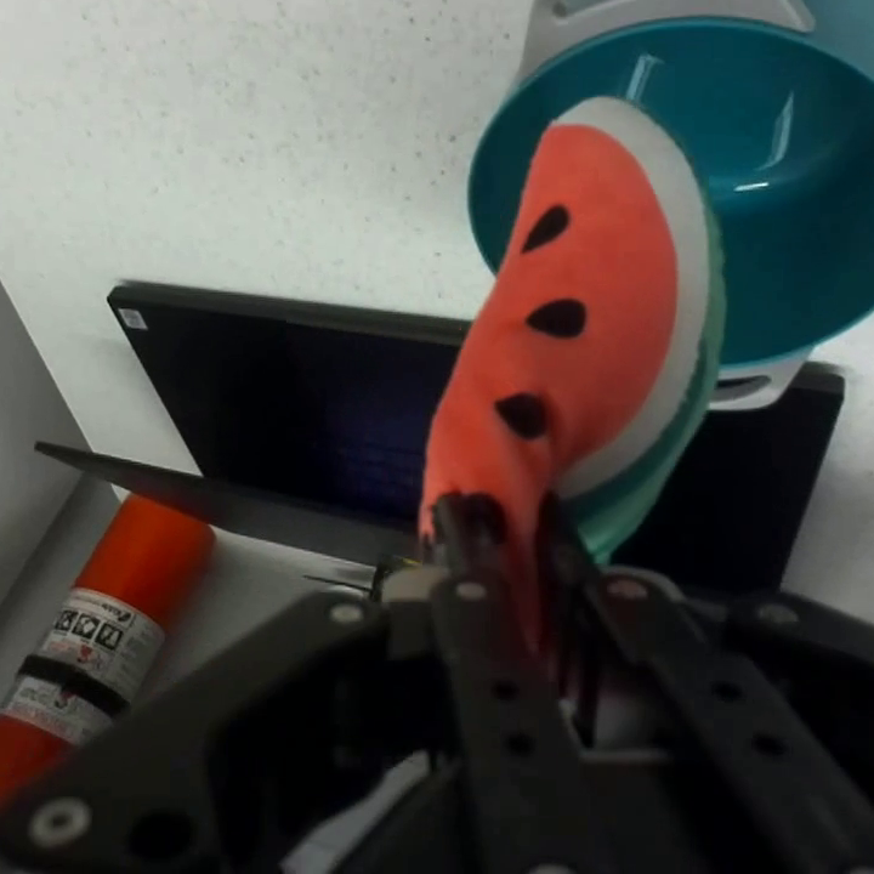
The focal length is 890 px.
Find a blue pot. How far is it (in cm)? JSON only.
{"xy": [828, 232], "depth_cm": 25.9}
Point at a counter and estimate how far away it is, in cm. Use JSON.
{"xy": [301, 169], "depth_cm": 37.9}
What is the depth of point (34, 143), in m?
0.43
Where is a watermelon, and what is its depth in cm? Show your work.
Position in the image: (600, 273)
Edge pixels: (468, 334), (698, 420)
Size in the image = √((698 - 468)² + (420 - 334)²) = 246 px
Real size ≈ 4.7 cm
Distance from the camera = focal length · real size / size in the image = 890 · 4.7 / 246 = 17.0 cm
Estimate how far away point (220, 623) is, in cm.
68.6
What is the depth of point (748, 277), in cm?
27.6
